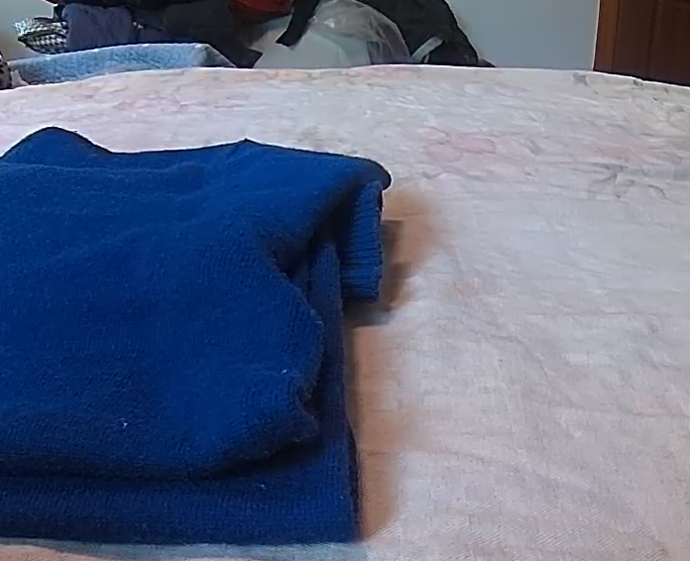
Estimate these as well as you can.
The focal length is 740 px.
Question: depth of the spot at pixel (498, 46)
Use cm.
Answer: I'd say 243.8 cm.

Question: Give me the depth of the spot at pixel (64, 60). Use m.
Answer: I'd say 1.122 m.

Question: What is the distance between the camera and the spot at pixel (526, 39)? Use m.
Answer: 2.414 m from the camera.

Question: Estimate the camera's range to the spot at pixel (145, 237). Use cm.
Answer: Somewhere near 24.6 cm.

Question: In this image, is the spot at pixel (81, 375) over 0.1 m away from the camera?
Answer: Yes.

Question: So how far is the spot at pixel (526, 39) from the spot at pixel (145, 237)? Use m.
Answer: Approximately 2.420 m.

